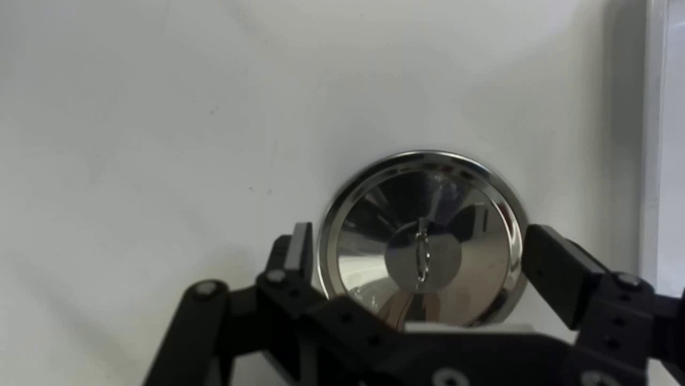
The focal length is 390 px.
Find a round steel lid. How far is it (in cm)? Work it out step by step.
Location: (424, 225)
Edge pixels: (418, 151), (426, 320)
Size in the image = √((426 - 418)² + (320 - 151)²) = 169 px
Actual size ≈ 8.3 cm
Depth = focal length × actual size / size in the image = 390 × 8.3 / 169 = 19.2 cm
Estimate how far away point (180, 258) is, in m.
0.196
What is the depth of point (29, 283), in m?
0.203
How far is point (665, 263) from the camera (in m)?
0.182
